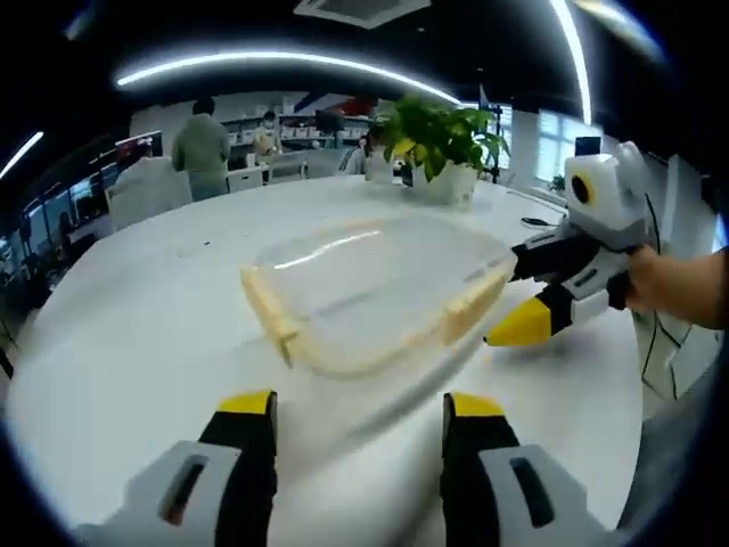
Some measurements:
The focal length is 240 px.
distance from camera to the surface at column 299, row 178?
approx. 288.6 centimeters
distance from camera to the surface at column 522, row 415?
approx. 11.5 centimeters
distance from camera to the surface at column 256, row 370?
approx. 15.0 centimeters
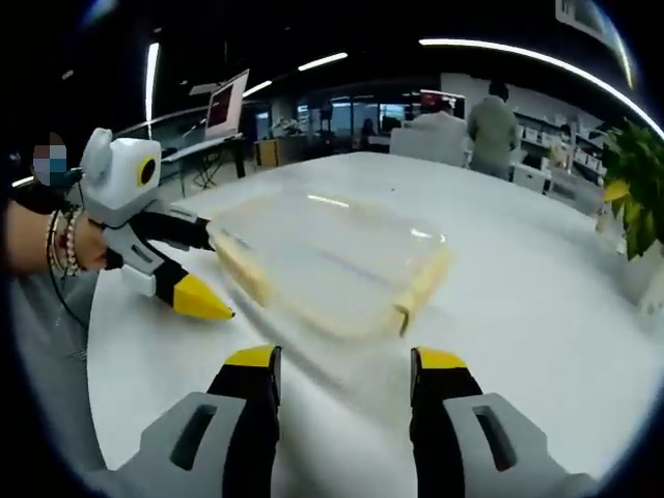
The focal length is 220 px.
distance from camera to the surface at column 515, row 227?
approx. 31.5 centimeters
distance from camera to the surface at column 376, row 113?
approx. 450.4 centimeters
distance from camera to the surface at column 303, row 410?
approx. 10.7 centimeters
